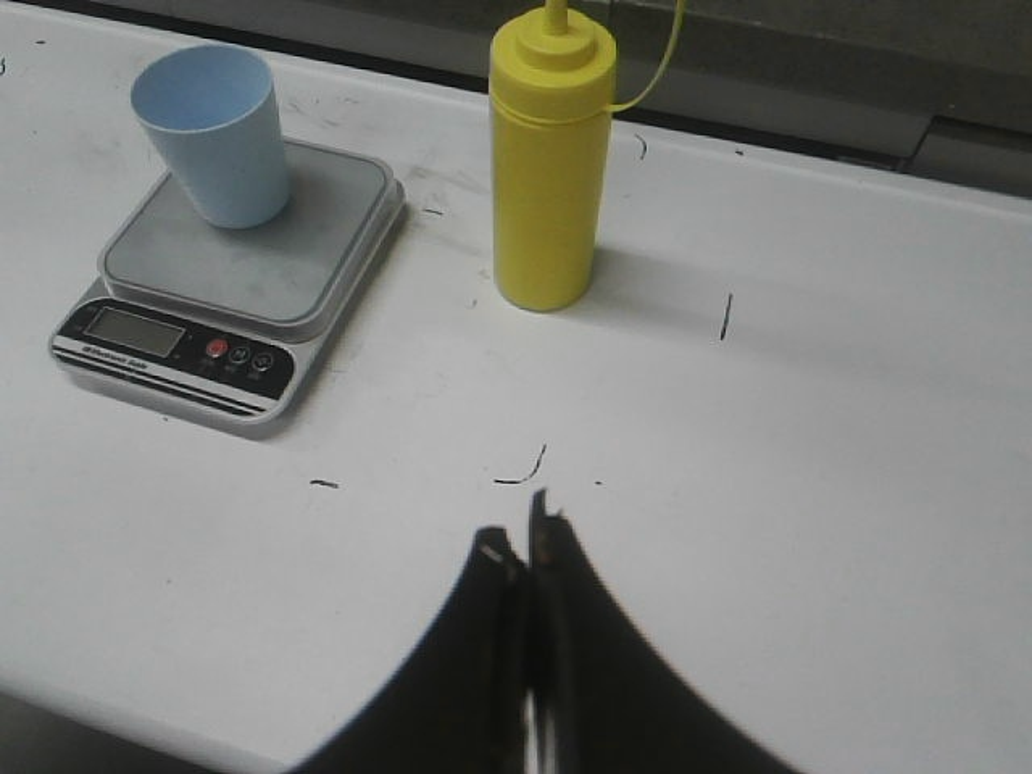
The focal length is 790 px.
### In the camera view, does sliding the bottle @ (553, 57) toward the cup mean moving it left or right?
Left.

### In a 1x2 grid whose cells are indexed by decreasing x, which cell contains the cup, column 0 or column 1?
Column 1.

